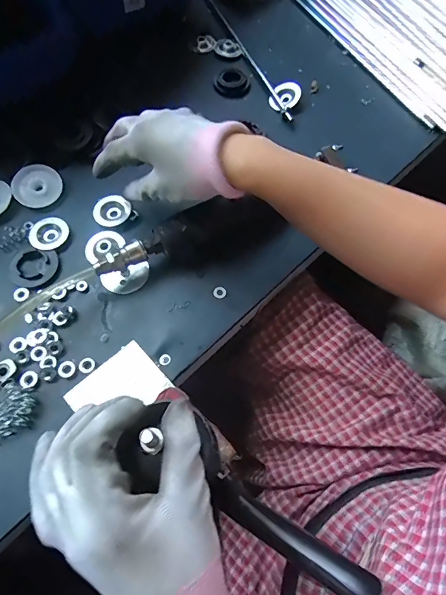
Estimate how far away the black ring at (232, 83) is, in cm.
49.4
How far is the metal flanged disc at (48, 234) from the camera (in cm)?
39.9
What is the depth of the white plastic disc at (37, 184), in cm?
41.7
